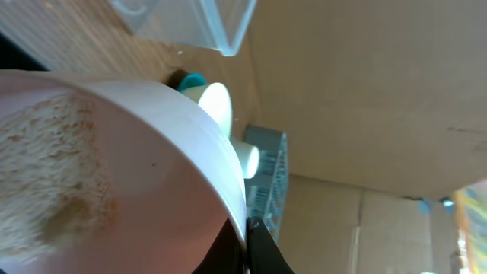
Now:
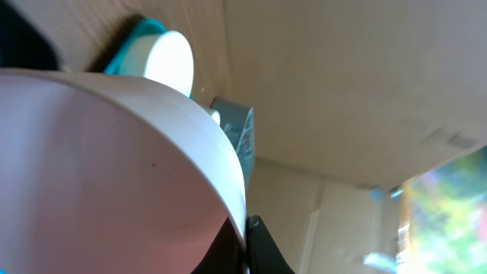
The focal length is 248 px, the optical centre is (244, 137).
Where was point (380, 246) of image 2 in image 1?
[436, 262]
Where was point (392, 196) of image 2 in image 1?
[445, 206]
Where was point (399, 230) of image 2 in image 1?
[459, 242]
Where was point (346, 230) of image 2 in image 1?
[394, 245]
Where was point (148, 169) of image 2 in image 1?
hidden
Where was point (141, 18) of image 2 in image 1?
[185, 75]
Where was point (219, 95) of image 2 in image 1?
[251, 123]
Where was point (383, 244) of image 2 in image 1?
[439, 261]
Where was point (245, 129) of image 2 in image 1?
[279, 152]
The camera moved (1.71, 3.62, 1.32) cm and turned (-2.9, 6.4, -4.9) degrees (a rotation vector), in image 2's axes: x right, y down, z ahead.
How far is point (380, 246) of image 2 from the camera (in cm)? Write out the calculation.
Same point in image 1: (436, 262)
Lens distortion: small
Without the rotation = (436, 262) rotated by (2.9, -6.4, 4.9) degrees = (382, 252)
Parallax in y = 252 - 246 = 6 px, too small to triangulate
Depth ≈ 115.3 cm
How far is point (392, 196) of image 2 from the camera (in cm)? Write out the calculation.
Same point in image 1: (445, 206)
Lens distortion: small
Without the rotation = (445, 206) rotated by (2.9, -6.4, 4.9) degrees = (395, 202)
Parallax in y = 202 - 196 = 6 px, too small to triangulate
Depth ≈ 122.7 cm
